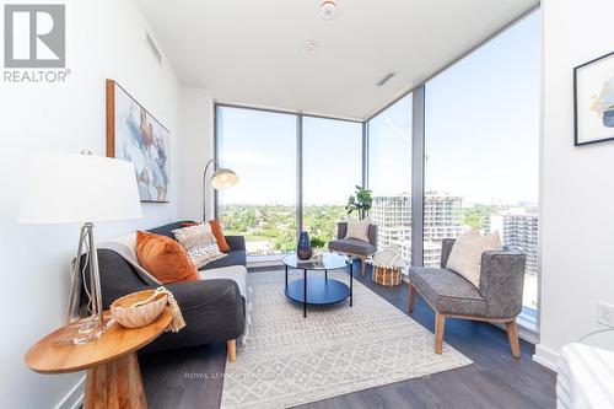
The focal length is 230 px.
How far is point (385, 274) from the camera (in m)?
2.996
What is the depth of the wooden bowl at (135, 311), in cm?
96.1
